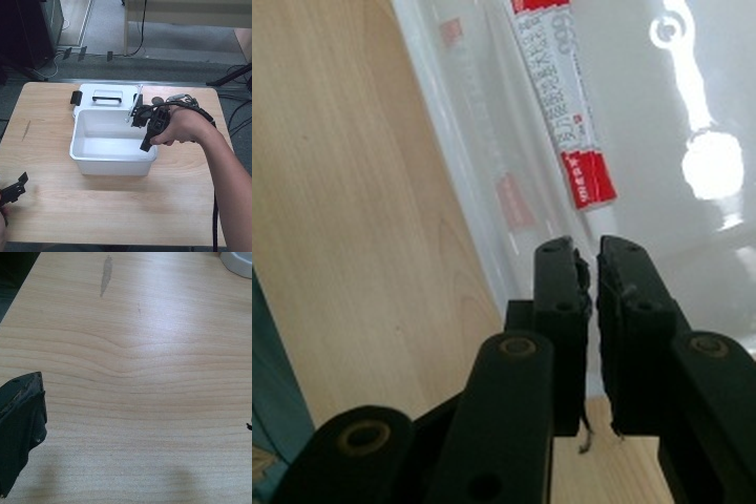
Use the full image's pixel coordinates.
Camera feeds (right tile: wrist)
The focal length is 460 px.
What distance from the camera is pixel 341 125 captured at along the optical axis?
267 millimetres

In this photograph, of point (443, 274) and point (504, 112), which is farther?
point (443, 274)

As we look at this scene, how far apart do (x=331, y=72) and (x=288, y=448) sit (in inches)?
12.70

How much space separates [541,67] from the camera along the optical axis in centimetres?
23.4

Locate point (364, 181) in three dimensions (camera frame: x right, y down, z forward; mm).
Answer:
(-79, -40, 270)

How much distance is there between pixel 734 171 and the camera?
22.3cm

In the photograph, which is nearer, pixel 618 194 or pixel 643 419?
pixel 643 419

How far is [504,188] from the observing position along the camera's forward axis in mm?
252

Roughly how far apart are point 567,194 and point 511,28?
9.1 centimetres

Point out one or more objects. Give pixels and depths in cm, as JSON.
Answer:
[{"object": "red label", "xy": [589, 179], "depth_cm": 22.7}]

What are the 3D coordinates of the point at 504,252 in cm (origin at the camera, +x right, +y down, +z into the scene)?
(0.1, 0.1, 25.8)

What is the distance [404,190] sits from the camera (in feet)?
0.87

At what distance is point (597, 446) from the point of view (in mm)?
264

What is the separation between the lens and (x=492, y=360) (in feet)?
0.23

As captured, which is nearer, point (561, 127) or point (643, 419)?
point (643, 419)

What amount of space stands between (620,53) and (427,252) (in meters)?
0.15

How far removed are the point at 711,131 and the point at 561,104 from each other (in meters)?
0.08

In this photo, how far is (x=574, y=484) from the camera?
27.1 cm
